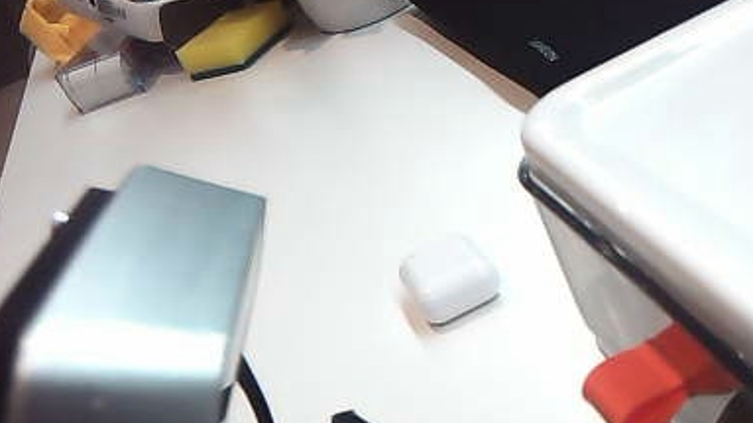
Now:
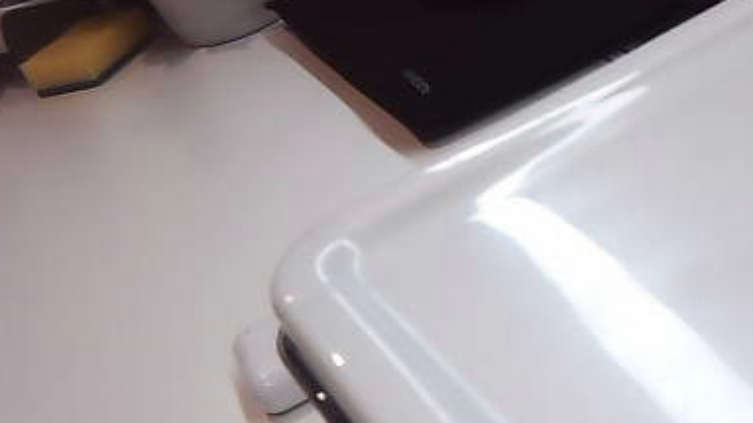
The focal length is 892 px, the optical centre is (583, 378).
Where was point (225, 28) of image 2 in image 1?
[357, 15]
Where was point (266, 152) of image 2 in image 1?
[406, 119]
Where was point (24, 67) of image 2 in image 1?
[180, 53]
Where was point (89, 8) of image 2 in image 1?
[234, 1]
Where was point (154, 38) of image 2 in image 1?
[292, 27]
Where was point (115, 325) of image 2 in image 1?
[288, 262]
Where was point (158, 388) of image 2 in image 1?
[333, 309]
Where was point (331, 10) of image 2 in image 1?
out of view
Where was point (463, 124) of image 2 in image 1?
hidden
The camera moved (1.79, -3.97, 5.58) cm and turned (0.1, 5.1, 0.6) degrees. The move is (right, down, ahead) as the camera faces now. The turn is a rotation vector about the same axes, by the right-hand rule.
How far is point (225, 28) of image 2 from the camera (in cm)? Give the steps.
In image 1: (357, 15)
Lens distortion: small
Without the rotation = (357, 15) rotated by (-0.1, -5.1, -0.6) degrees = (267, 10)
Parallax in x = 267 - 225 = 42 px
Pixels from centre = 267 - 583 = -316 px
Depth = (focal length * move right - pixels from centre * move ahead) / parallax = (892 * 1.79 - (-316) * 5.58) / 42 = (1596.68 - (-1763.28)) / 42 = 3359.96 / 42 = 80.0 cm
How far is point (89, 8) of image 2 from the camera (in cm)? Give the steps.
In image 1: (234, 1)
Lens distortion: small
Without the rotation = (234, 1) rotated by (-0.1, -5.1, -0.6) degrees = (135, -8)
Parallax in x = 135 - 89 = 46 px
Pixels from centre = 135 - 583 = -448 px
Depth = (focal length * move right - pixels from centre * move ahead) / parallax = (892 * 1.79 - (-448) * 5.58) / 46 = (1596.68 - (-2499.84)) / 46 = 4096.52 / 46 = 89.1 cm
